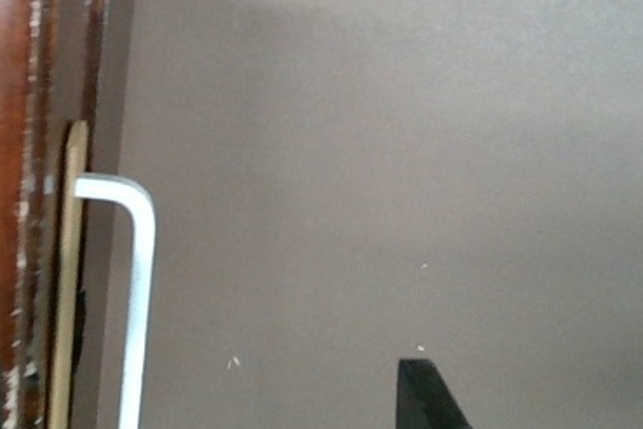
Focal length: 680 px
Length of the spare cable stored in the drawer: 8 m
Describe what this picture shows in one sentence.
A bent silvery metal bar and a thin tan strip lie near a worn reddish-brown edge at the left of a plain grey-brown surface with a few pale specks, and a dark pointed shape pokes in at the bottom.

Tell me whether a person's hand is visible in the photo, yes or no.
No, none is visible.

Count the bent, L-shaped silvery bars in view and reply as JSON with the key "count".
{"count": 1}

How far ahead along the tool axis is the spot at (135, 360) from the TCP in inches?
Approx. 4.0 inches.

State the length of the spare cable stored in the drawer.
8 m

